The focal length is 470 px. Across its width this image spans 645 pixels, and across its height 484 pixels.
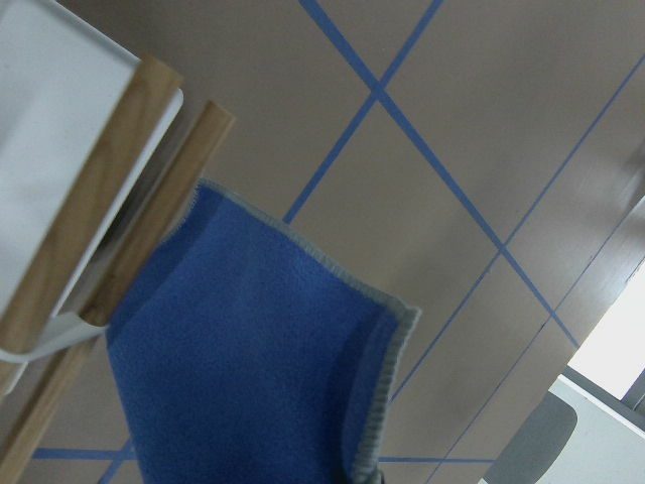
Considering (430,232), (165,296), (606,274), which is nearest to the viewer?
(165,296)

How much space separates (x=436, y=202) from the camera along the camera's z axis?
541mm

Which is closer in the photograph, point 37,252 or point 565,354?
point 37,252

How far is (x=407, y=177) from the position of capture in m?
0.49

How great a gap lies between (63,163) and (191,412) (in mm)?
177

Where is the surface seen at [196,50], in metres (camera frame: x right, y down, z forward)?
(-0.080, -0.123, 0.296)

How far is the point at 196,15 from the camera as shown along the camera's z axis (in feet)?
0.94

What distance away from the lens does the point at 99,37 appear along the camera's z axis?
25.9 cm

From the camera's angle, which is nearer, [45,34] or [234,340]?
[234,340]

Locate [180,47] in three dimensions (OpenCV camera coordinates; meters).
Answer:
(-0.088, -0.122, 0.290)

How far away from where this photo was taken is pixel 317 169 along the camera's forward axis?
406mm

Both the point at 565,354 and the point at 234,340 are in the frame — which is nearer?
the point at 234,340

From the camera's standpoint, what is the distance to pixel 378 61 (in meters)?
0.39

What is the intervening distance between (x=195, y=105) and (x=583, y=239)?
0.85m

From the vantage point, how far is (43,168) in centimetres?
27.5

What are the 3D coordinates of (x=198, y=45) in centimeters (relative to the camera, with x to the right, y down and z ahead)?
(-7.9, -12.5, 29.5)

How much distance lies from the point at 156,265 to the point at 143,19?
145mm

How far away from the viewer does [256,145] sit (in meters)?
0.36

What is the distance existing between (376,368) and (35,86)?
0.23 m

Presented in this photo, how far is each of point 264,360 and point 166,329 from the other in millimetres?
54

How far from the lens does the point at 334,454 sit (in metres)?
0.17

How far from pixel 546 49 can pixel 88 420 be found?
1.948 feet

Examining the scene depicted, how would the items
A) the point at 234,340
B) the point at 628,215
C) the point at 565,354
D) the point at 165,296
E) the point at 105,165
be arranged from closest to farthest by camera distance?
the point at 105,165, the point at 234,340, the point at 165,296, the point at 628,215, the point at 565,354
